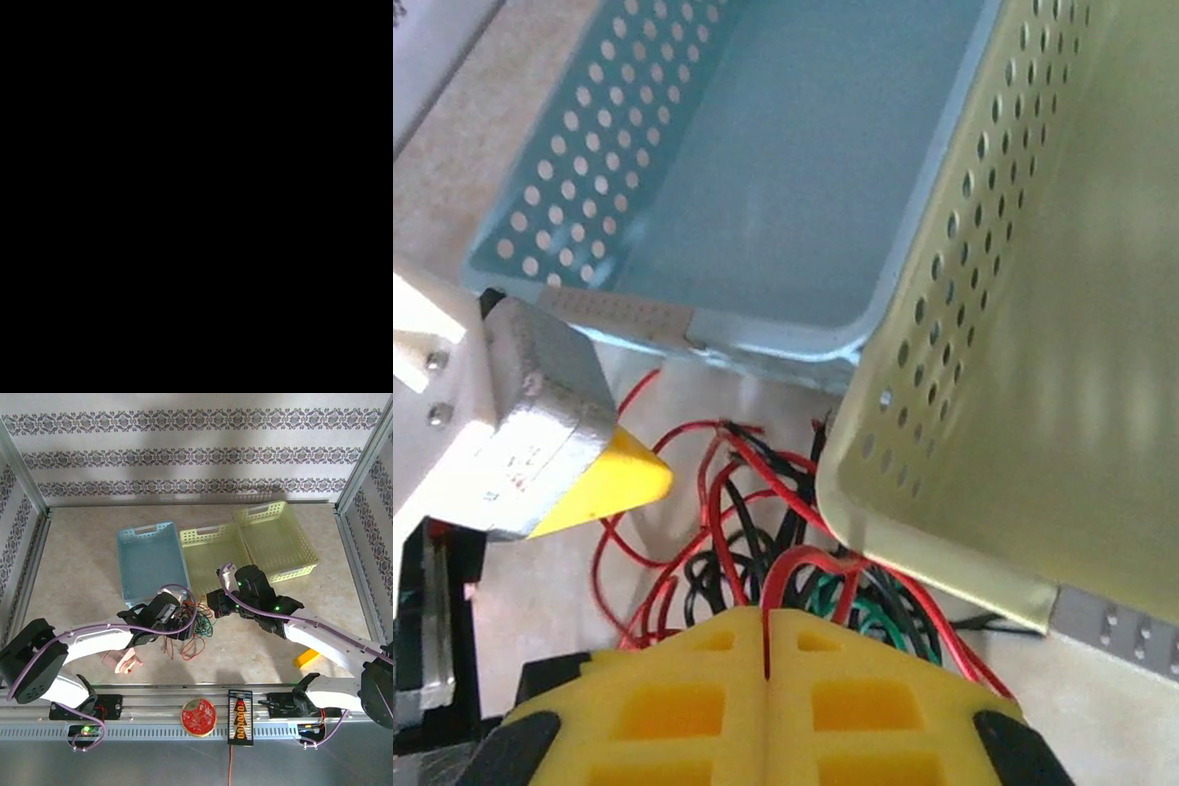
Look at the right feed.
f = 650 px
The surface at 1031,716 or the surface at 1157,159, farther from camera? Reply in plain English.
Between the surface at 1031,716 and the surface at 1157,159, the more distant from the lens is the surface at 1157,159.
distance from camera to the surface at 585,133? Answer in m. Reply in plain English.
The camera sees the surface at 585,133 at a depth of 0.326 m.
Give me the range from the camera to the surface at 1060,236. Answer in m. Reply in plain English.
The surface at 1060,236 appears at a camera distance of 0.258 m.
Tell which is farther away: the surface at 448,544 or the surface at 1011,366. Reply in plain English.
Of the surface at 448,544 and the surface at 1011,366, the one with the larger depth is the surface at 1011,366.
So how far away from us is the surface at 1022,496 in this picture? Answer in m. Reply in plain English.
The surface at 1022,496 is at a depth of 0.230 m.
